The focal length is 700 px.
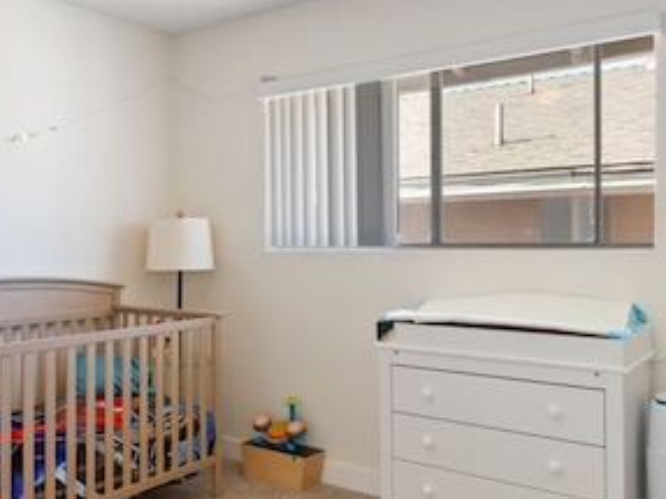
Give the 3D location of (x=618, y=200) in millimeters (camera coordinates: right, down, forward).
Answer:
(1120, -196, 3128)

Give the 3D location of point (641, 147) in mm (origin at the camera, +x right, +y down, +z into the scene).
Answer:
(1137, -387, 2955)

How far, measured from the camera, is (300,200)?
3.55m

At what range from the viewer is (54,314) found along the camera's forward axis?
3085 mm

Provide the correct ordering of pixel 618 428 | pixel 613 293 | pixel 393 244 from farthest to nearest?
pixel 393 244, pixel 613 293, pixel 618 428

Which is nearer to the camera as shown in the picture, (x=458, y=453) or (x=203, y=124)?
(x=458, y=453)

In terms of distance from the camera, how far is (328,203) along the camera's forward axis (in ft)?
11.4

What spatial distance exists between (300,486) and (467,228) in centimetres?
140

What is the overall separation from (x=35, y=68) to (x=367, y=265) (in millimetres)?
1802

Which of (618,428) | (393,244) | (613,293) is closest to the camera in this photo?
(618,428)

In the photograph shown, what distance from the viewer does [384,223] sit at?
3355 mm

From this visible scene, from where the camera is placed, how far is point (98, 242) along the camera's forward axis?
3.43m

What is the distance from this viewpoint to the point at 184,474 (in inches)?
114

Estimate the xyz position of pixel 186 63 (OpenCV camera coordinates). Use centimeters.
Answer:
(-83, -104, 385)

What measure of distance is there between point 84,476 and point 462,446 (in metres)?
1.36

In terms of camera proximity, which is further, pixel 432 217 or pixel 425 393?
pixel 432 217

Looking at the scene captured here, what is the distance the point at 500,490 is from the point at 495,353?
46 centimetres

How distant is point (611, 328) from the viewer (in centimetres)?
236

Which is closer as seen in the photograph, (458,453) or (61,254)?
(458,453)

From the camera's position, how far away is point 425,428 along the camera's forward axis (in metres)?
2.62

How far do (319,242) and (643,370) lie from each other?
1491 mm

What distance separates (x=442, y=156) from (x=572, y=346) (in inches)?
45.6

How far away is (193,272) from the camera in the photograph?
3.81 metres
